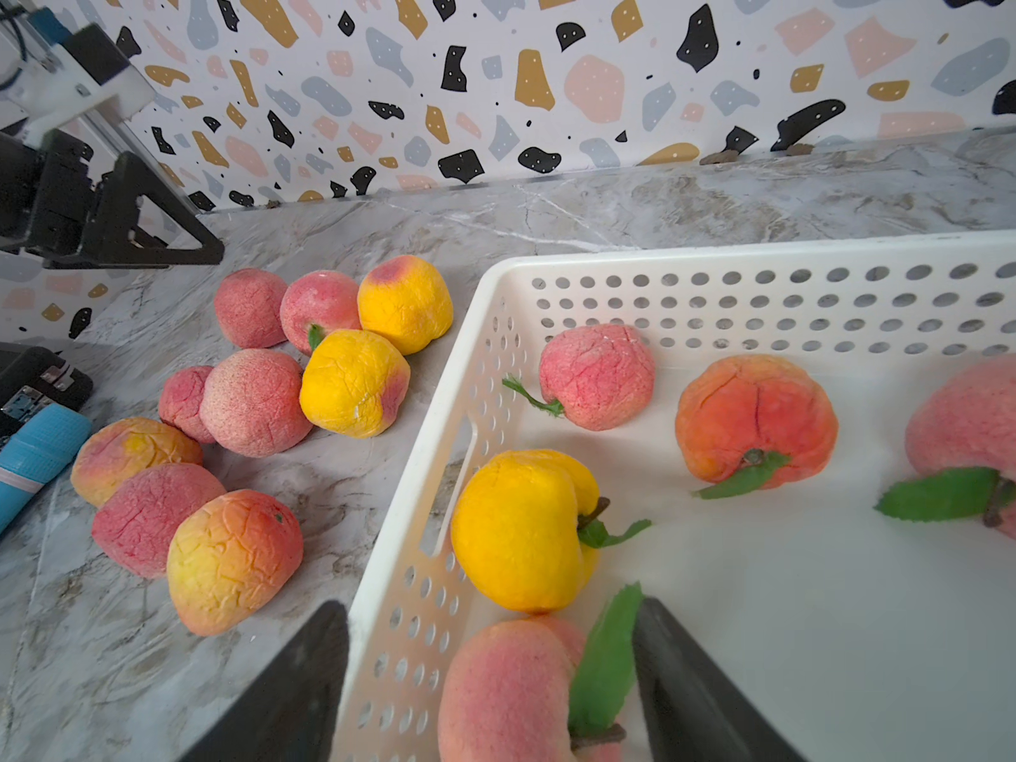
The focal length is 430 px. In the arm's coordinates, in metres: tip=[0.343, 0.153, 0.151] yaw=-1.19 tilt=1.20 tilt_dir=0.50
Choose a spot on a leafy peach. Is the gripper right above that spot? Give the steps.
Leafy peach: at (510, 693)
Going straight down, the gripper lands at: (554, 680)
Error right in the picture ~ -0.015 m
Error up in the picture ~ -0.004 m
Picture right, in the arm's axes = (cos(yaw), sin(yaw)) = (cos(-1.19), sin(-1.19)) = (0.372, -0.928)
Picture up, in the arm's axes = (-sin(yaw), cos(yaw)) = (0.928, 0.372)
Move = error right * picture right + error up * picture up = -0.015 * (0.372, -0.928) + (-0.004) * (0.928, 0.372) = (-0.009, 0.012) m
New position = tip + move = (0.343, 0.153) + (-0.009, 0.012) = (0.334, 0.165) m
Distance to move = sqrt((-0.009)**2 + 0.012**2) = 0.015 m
Lined up (within 0.02 m)? 0.015 < 0.02, so yes
